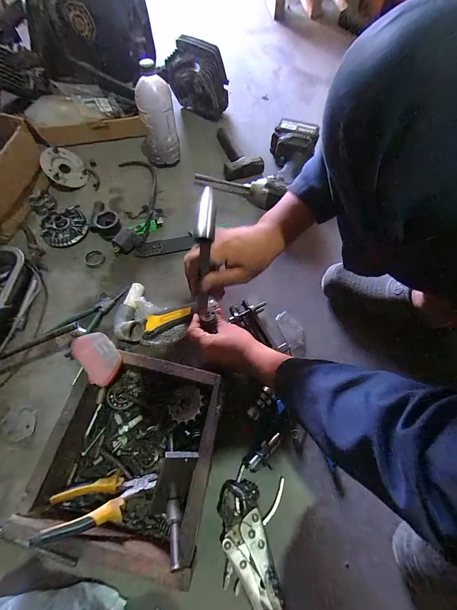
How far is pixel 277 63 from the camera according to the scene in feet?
3.215

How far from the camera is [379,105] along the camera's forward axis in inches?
9.04

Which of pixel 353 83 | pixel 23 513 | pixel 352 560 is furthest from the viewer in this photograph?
pixel 352 560

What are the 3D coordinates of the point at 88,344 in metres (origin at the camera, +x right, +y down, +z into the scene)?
(-0.217, 0.062, 0.430)

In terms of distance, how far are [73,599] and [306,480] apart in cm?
34.2

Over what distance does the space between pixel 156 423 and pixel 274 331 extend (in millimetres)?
260

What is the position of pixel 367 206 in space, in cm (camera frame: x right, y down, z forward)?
(16.2, -11.4, 32.2)

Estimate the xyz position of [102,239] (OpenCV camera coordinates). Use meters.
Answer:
(-0.287, -0.149, 0.629)

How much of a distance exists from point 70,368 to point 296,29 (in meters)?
1.511

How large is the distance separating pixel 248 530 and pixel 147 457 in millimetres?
175

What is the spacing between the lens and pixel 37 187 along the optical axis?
0.653m

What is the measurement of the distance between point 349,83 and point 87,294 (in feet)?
1.791

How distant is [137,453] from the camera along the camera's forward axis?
0.424 m

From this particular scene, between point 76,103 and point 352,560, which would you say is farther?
point 76,103

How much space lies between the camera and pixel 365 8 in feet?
3.761

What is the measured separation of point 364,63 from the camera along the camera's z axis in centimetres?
20.6

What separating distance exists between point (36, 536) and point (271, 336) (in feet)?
1.377

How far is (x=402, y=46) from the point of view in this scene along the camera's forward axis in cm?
19.6

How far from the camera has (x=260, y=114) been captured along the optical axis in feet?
2.893

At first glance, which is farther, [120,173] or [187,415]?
[120,173]

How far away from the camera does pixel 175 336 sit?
1.719 ft

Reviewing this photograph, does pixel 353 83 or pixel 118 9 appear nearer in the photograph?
pixel 353 83

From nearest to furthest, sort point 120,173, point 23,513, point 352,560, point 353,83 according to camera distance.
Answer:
point 353,83, point 23,513, point 352,560, point 120,173
